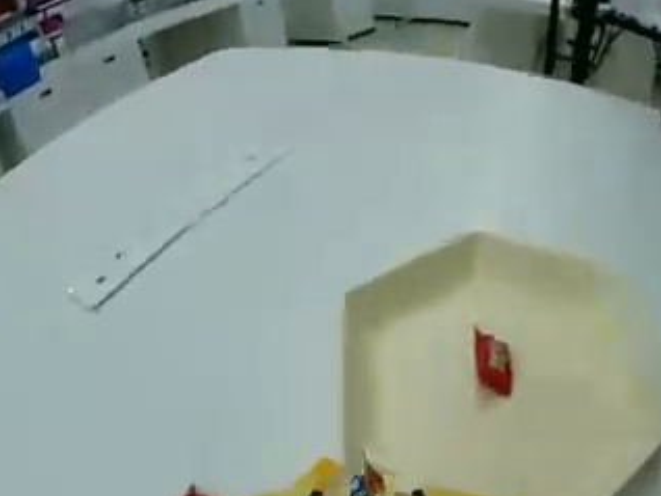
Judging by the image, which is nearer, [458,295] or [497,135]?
[458,295]

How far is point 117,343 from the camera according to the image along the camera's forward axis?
0.321 metres

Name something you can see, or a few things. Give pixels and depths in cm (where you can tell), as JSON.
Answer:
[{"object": "small wrapped candy", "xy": [368, 490]}, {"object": "long pale strip", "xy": [173, 227], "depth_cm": 43.6}, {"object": "cream hexagonal tray", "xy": [589, 434], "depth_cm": 20.6}]

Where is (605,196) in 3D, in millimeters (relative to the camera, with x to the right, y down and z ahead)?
(282, -62, 390)

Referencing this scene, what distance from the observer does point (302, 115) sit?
617 mm

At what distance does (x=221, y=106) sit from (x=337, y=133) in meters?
0.269

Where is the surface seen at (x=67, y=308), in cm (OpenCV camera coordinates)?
(-25.4, 5.0, 36.5)

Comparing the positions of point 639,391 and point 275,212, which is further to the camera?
point 275,212

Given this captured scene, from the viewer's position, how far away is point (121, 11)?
129.65 inches

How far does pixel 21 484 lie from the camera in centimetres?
22.5

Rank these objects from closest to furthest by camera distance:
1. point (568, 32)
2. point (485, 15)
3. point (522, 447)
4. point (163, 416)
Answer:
1. point (522, 447)
2. point (163, 416)
3. point (568, 32)
4. point (485, 15)

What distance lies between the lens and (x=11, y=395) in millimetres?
291

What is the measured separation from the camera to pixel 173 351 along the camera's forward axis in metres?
0.308

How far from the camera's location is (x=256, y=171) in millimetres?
502

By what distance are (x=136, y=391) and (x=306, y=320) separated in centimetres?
13.7

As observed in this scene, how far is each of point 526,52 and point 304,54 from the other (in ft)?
4.800

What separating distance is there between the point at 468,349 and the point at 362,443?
0.096 m

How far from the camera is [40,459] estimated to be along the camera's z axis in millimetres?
242
